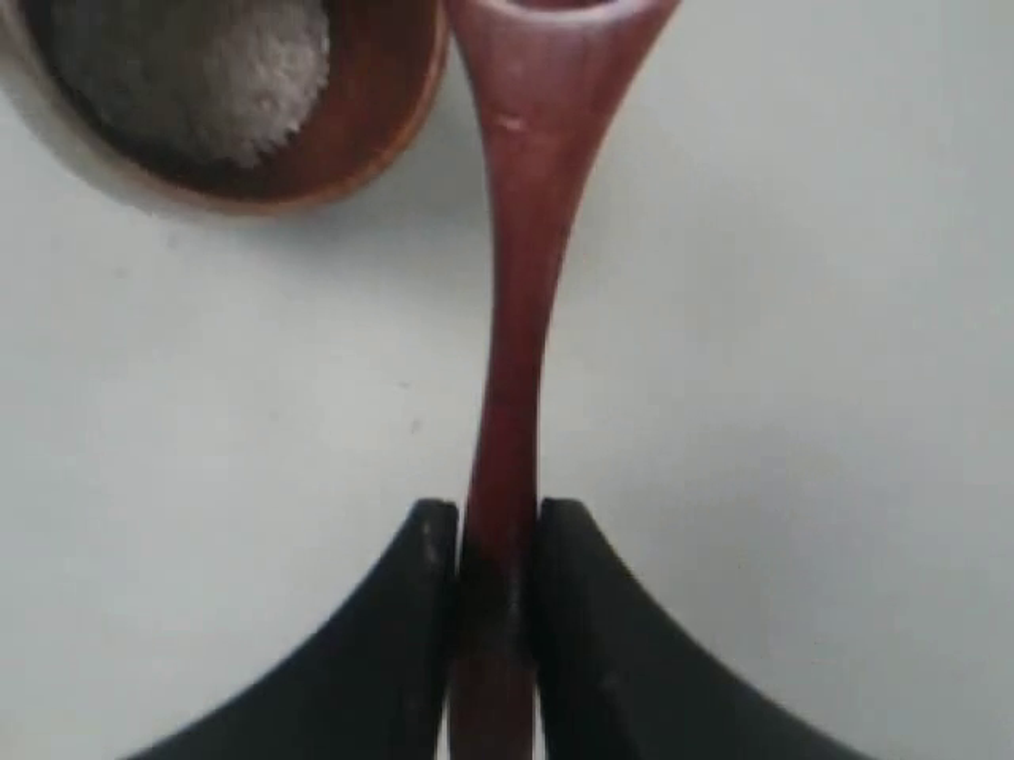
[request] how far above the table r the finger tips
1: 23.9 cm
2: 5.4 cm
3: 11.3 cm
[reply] 3: 11.3 cm
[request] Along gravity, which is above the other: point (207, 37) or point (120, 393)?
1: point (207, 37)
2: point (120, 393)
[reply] 1: point (207, 37)
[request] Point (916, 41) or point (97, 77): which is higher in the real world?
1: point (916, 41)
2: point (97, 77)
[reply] 2: point (97, 77)
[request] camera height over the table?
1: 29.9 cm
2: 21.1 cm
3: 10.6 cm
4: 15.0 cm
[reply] 2: 21.1 cm
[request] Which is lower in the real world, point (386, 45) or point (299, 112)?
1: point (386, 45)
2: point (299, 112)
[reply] 2: point (299, 112)
